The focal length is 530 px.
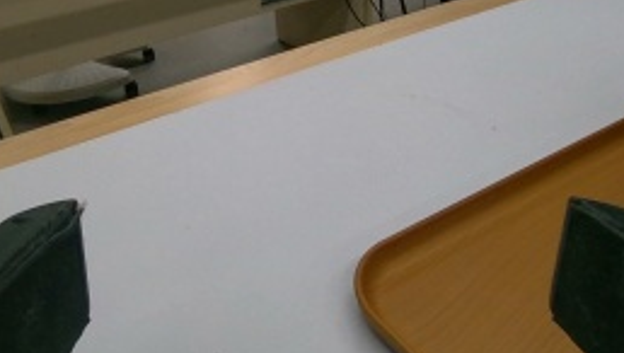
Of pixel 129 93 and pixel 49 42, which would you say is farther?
pixel 129 93

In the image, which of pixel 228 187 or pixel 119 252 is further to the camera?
pixel 228 187

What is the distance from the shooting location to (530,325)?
218 mm

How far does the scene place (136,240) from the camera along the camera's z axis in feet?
0.909

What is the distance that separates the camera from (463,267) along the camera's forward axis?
247 millimetres

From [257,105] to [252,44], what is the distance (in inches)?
73.65

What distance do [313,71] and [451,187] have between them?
195 mm

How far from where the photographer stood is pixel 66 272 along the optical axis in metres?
0.085

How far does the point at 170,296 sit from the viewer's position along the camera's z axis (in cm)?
24.1

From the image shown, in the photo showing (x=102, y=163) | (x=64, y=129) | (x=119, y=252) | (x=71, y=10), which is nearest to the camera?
(x=119, y=252)

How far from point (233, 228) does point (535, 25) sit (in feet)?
1.232

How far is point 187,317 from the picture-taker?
0.757ft

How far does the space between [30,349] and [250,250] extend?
0.193m

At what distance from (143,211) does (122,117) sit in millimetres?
159

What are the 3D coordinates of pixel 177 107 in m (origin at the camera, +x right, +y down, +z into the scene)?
(-0.114, -0.058, 0.436)

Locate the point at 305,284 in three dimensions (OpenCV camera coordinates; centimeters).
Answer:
(-0.3, 5.0, 24.5)

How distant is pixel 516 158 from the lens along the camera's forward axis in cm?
32.4

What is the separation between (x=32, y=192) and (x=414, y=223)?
236mm

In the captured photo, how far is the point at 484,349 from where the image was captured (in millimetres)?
210

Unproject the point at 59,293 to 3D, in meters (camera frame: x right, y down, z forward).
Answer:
(-0.042, 0.019, 0.082)

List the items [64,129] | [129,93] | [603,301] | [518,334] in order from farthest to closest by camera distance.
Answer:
[129,93], [64,129], [518,334], [603,301]

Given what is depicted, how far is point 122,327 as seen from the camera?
0.227 m

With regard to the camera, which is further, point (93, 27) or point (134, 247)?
point (93, 27)
